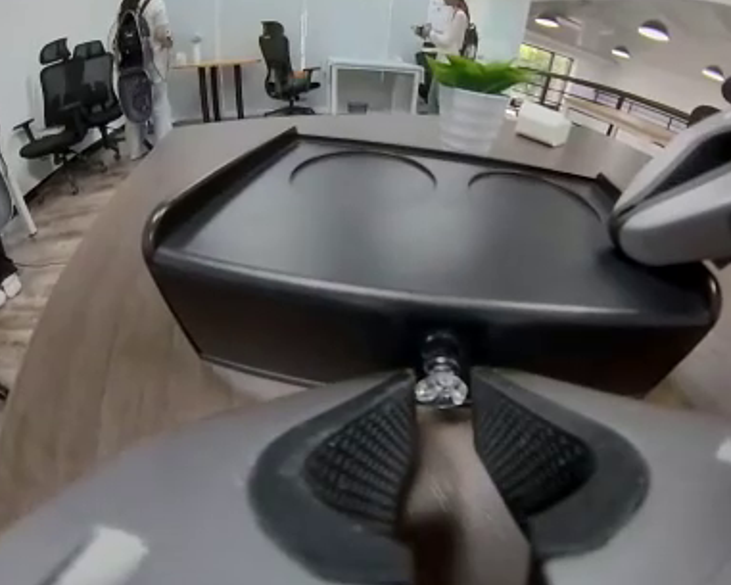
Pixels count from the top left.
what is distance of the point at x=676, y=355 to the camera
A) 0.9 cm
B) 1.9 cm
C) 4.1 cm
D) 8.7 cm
D)
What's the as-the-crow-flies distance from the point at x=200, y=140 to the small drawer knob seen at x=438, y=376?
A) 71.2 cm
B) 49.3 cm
B)
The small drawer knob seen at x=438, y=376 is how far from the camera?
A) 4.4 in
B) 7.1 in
A)
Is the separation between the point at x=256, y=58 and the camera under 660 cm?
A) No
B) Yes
B)
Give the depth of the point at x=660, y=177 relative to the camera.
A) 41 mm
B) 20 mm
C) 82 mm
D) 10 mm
C)
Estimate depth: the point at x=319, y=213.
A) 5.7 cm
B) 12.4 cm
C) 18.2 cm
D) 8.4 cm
B)
